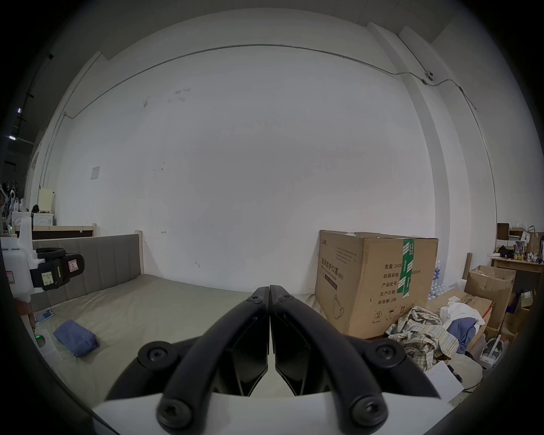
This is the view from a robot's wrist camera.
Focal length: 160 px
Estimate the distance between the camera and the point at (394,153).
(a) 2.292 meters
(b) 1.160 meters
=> (b) 1.160 meters
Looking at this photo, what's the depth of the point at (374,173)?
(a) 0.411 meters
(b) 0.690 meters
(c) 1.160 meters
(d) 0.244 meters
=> (c) 1.160 meters
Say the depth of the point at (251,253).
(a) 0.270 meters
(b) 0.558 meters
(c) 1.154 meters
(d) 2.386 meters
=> (c) 1.154 meters
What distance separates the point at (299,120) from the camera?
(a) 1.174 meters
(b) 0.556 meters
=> (a) 1.174 meters
